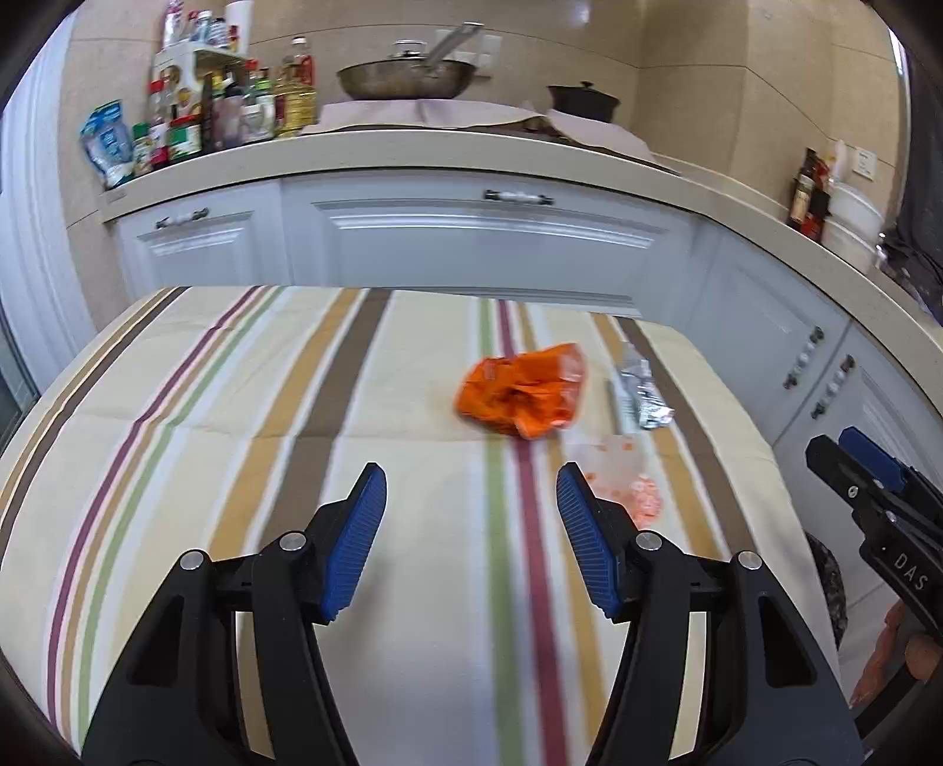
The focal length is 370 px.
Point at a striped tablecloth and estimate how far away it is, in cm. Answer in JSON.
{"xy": [236, 413], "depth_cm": 23.3}
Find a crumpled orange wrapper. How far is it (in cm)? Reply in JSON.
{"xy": [522, 396], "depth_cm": 22.6}
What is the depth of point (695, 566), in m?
0.069
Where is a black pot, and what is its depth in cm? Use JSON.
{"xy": [581, 101], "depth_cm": 63.8}
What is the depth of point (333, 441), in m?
0.226
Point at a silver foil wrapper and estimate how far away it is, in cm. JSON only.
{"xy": [643, 392], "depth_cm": 27.2}
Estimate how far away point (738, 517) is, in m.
0.196
